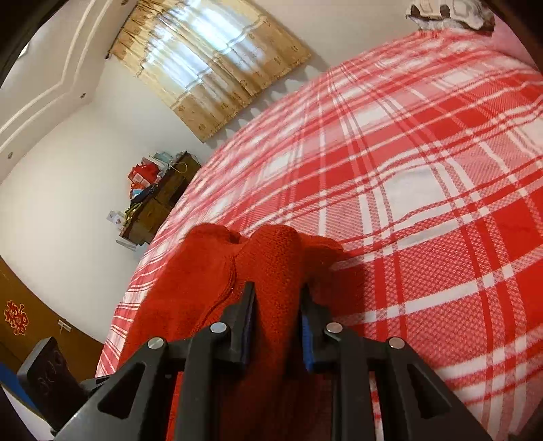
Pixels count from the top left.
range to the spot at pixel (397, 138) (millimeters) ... 176
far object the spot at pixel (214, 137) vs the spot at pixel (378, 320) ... spot at pixel (214, 137)
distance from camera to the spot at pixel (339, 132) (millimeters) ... 271
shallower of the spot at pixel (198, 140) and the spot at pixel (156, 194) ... spot at pixel (156, 194)
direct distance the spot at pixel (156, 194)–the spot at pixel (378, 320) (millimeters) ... 2227
